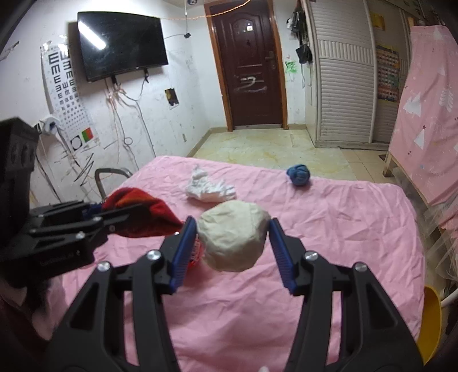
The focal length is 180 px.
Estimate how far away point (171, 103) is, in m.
1.648
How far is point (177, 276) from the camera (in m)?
0.071
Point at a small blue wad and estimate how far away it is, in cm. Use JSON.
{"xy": [299, 175], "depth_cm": 26.1}
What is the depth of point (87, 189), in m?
0.782
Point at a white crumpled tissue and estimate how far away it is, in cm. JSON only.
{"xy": [210, 190], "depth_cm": 26.5}
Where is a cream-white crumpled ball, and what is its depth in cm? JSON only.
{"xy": [233, 239], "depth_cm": 9.5}
